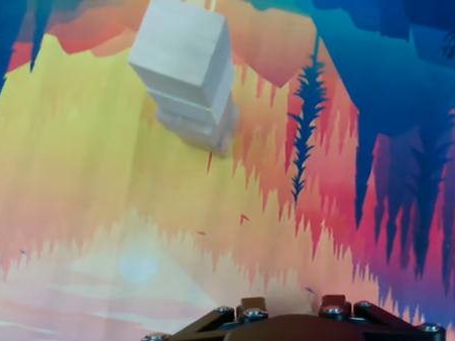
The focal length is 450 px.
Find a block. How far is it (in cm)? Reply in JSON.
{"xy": [182, 51], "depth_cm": 17.7}
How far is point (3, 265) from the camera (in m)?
0.276
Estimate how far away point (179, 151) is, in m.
0.292
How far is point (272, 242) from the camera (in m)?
0.289
